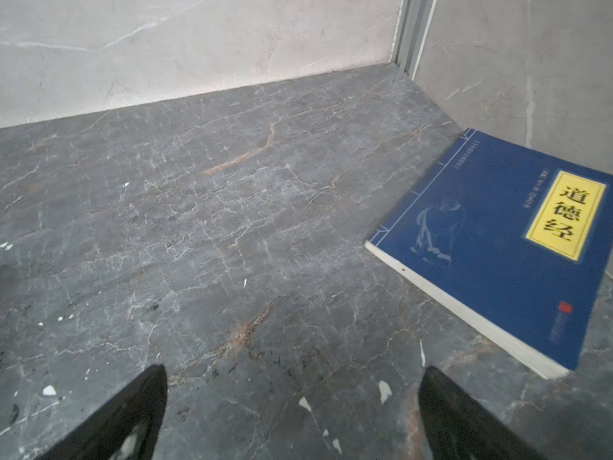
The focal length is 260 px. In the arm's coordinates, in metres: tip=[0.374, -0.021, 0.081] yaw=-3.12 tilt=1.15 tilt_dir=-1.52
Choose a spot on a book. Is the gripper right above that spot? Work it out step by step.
Book: at (500, 233)
Spot straight below the gripper: (297, 406)
Offset right in the picture ≈ 0.156 m
Offset up in the picture ≈ 0.099 m
Picture right, in the arm's axes = (cos(yaw), sin(yaw)) = (cos(-3.12), sin(-3.12)) = (-1.000, -0.022)
Picture up, in the arm's axes = (-sin(yaw), cos(yaw)) = (0.022, -1.000)
Move = offset right × picture right + offset up × picture up = 0.156 × (-1.000, -0.022) + 0.099 × (0.022, -1.000) = (-0.154, -0.102) m
Target = tip + move = (0.374, -0.021) + (-0.154, -0.102) = (0.220, -0.123) m
Distance to move = √((-0.154)² + (-0.102)²) = 0.185 m
Lined up (within 0.02 m)? 0.185 ≥ 0.02, so no
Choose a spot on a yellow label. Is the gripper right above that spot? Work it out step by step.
Yellow label: at (564, 218)
Spot straight below the gripper: (297, 406)
Offset right in the picture ≈ 0.207 m
Offset up in the picture ≈ 0.109 m
Picture right, in the arm's axes = (cos(yaw), sin(yaw)) = (cos(-3.12), sin(-3.12)) = (-1.000, -0.022)
Picture up, in the arm's axes = (-sin(yaw), cos(yaw)) = (0.022, -1.000)
Move = offset right × picture right + offset up × picture up = 0.207 × (-1.000, -0.022) + 0.109 × (0.022, -1.000) = (-0.205, -0.114) m
Target = tip + move = (0.374, -0.021) + (-0.205, -0.114) = (0.169, -0.135) m
Distance to move = √((-0.205)² + (-0.114)²) = 0.235 m
Lined up (within 0.02 m)? 0.235 ≥ 0.02, so no
